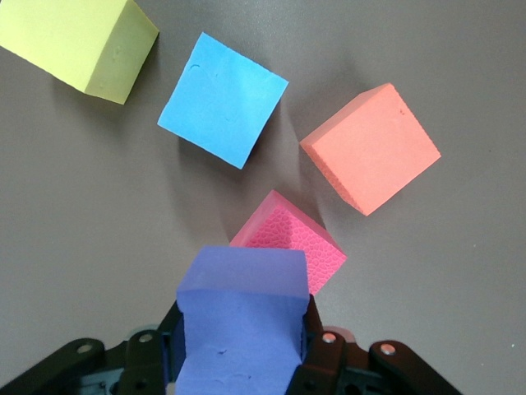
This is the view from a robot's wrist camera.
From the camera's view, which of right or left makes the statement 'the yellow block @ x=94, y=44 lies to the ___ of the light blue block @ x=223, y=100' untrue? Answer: right
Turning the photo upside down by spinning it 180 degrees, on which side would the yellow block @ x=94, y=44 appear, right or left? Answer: right
